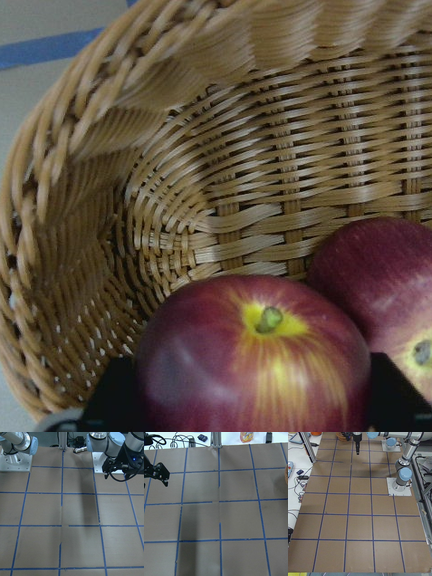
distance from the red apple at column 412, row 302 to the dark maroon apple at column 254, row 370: 8.3 cm
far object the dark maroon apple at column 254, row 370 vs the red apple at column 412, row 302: the red apple
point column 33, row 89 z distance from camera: 18.5 cm
